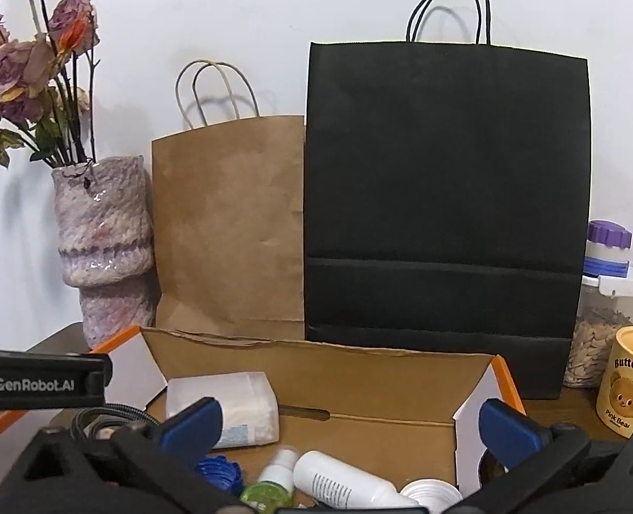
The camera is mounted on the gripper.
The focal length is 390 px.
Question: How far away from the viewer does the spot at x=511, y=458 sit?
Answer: It's roughly 0.093 m from the lens.

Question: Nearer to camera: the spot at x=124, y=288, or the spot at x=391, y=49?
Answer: That would be the spot at x=391, y=49.

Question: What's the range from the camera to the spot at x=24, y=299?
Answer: 0.656 m from the camera.

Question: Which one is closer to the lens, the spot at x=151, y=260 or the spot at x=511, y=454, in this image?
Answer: The spot at x=511, y=454, I think.

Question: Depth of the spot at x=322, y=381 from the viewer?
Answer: Roughly 0.323 m from the viewpoint.

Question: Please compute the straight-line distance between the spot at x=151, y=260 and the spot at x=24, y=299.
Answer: About 0.445 m, straight-line.

